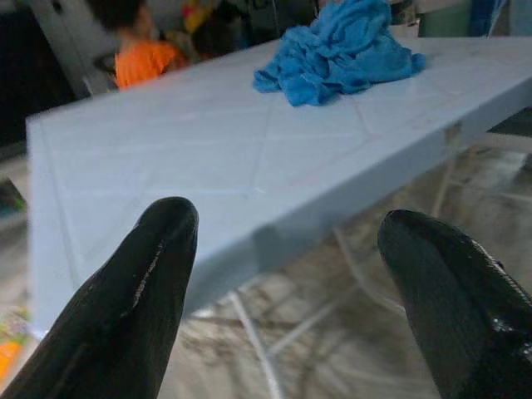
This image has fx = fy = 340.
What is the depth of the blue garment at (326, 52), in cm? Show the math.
Physical size ≈ 21.7 cm
Edges: (253, 76), (390, 33)
Apparent size = sqrt((390 - 253)^2 + (76 - 33)^2) = 144 px
Depth = focal length * physical size / apparent size = 340 * 21.7 / 144 = 51.2 cm
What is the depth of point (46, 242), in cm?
28.2
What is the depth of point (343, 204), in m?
0.274
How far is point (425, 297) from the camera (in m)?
0.081
